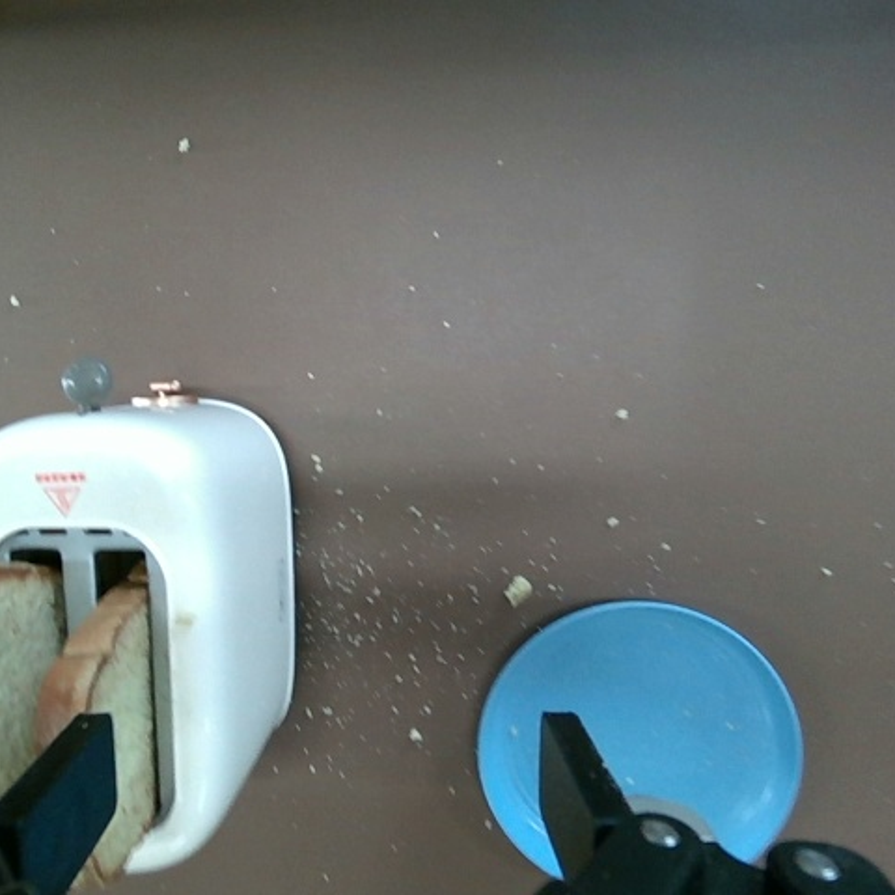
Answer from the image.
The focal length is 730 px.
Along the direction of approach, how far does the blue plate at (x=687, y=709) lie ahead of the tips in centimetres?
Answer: 29 cm
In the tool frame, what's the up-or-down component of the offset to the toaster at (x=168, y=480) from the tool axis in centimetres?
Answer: 4 cm up
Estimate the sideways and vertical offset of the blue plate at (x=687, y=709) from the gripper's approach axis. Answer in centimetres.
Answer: 21 cm to the right; 13 cm down
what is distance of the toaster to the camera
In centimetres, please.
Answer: 33 cm
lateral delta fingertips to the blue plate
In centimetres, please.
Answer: 21 cm to the right
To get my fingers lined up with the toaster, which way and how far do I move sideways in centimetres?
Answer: 8 cm to the left
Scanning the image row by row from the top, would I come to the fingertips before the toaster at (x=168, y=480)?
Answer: no
